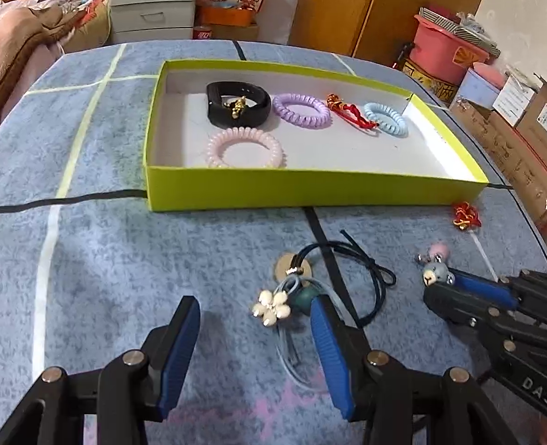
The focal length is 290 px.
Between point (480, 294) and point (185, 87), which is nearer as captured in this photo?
point (480, 294)

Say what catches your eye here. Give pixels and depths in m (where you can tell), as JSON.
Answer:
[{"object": "yellow-green tray", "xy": [305, 187], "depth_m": 0.160}, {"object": "blue coil band", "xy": [387, 119]}, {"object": "flower-charm tie", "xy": [272, 304]}, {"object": "purple coil band", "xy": [301, 110]}, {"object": "pink coil band", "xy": [247, 147]}, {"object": "black bracelet", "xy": [238, 104]}]

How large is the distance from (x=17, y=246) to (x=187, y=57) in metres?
0.274

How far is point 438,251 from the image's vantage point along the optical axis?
0.173 metres

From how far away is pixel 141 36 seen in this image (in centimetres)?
98.3

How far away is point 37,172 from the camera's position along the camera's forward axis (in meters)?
0.146

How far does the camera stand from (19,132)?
6.45 inches

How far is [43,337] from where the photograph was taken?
0.092 m

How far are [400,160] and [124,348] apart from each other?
0.249 m

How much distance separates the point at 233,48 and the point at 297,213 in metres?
0.276

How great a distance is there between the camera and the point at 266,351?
0.121 meters

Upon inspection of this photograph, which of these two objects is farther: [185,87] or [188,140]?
[185,87]

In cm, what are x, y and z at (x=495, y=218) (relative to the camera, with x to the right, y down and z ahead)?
(23.1, -0.5, 23.1)

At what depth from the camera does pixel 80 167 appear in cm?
15.8

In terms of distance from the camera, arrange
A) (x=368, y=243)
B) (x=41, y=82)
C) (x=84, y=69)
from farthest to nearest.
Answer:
(x=84, y=69)
(x=41, y=82)
(x=368, y=243)

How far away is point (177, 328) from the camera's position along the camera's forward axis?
0.089 m

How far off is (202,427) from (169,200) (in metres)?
0.112

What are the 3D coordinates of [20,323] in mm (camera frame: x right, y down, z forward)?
(-120, 48, 91)
